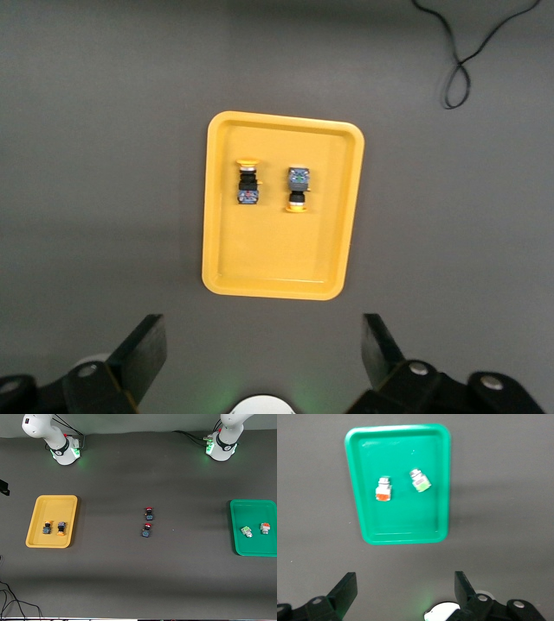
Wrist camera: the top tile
Q1. With the gripper opened to 10 centimetres, will the tray near <273, 250> fit between the fingers?
(a) Yes (b) No
A1. b

Q2. Depth to the tray near <273, 250>, please.
(a) 589 centimetres (b) 64 centimetres (c) 282 centimetres (d) 135 centimetres
A2. b

